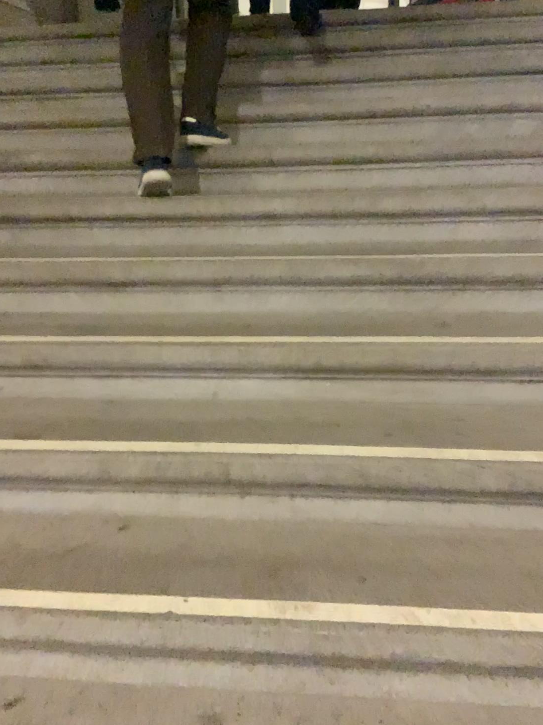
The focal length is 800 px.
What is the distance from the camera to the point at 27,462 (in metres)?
1.70

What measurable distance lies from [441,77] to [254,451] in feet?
6.39

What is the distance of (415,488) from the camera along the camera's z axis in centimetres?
157

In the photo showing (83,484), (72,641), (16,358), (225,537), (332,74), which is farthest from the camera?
(332,74)

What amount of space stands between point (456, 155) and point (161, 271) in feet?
3.49

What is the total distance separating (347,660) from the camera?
4.35ft

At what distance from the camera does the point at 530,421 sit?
171 centimetres

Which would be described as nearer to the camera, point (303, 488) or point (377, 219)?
point (303, 488)

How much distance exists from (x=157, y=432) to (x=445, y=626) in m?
0.75

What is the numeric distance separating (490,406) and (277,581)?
0.66m

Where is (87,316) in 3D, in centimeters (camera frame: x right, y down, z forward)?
(-48, -12, 210)

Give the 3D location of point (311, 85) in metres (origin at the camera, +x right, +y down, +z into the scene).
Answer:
(0.15, -1.07, 3.03)

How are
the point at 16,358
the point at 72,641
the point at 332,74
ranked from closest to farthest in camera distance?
the point at 72,641 < the point at 16,358 < the point at 332,74

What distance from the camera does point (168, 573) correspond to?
1450 millimetres

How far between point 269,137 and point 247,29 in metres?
0.99

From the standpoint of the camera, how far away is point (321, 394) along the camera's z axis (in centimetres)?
186

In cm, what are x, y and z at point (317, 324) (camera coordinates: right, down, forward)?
(12, -10, 198)

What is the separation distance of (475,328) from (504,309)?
9cm

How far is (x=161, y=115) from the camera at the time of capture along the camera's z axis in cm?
258

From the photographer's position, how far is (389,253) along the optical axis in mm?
2216

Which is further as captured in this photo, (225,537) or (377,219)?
(377,219)

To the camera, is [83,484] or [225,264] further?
[225,264]

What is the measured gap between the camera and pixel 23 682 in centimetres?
141
